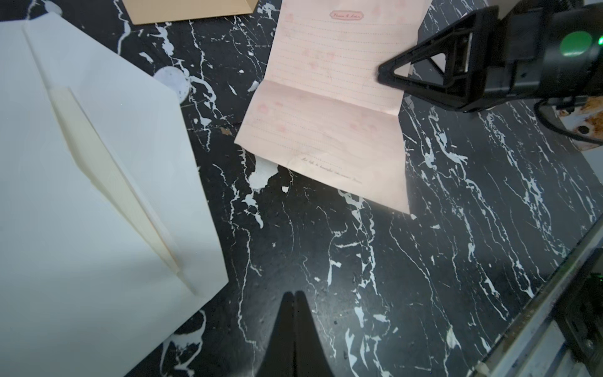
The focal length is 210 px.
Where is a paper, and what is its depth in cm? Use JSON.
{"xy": [321, 123], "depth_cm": 18.1}
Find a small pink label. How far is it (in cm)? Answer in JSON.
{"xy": [338, 14], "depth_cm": 22.0}
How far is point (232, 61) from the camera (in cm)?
19.4
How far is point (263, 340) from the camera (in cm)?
14.0
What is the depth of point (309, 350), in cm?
6.3
